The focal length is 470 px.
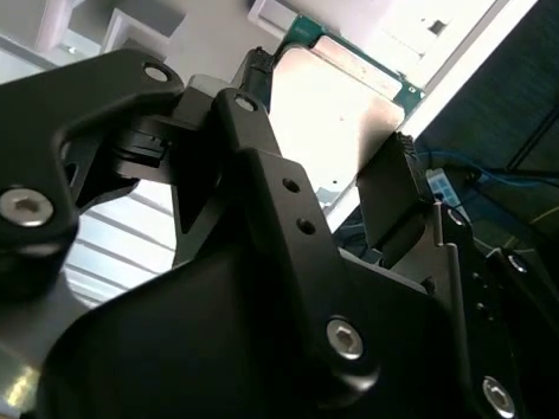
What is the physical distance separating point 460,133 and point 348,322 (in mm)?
1288

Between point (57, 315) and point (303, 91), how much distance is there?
3.96 inches

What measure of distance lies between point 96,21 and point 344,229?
1.266m

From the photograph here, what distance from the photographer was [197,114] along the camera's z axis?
111 mm

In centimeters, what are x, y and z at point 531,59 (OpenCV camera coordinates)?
(60.8, -36.2, 110.8)

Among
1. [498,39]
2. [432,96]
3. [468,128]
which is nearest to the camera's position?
[498,39]

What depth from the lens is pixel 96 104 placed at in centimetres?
8.8

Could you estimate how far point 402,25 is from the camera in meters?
0.293

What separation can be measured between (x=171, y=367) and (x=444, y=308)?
57 mm

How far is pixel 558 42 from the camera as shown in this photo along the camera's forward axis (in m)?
1.076

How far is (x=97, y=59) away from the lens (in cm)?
10.0

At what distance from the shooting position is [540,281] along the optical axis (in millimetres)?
122

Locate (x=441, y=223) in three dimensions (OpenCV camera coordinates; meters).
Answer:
(0.042, 0.004, 0.120)

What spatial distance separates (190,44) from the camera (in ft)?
0.995

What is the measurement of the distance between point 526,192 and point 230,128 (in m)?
1.408

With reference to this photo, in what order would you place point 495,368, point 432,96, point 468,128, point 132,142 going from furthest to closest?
point 468,128
point 432,96
point 132,142
point 495,368

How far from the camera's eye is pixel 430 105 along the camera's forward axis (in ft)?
1.067

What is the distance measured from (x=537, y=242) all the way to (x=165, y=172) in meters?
1.539

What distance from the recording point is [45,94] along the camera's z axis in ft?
0.274

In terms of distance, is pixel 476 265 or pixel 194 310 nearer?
pixel 194 310

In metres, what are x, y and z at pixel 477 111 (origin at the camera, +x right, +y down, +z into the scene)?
(0.516, -0.254, 1.202)

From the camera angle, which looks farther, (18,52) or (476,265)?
(18,52)

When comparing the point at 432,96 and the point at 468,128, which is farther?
the point at 468,128
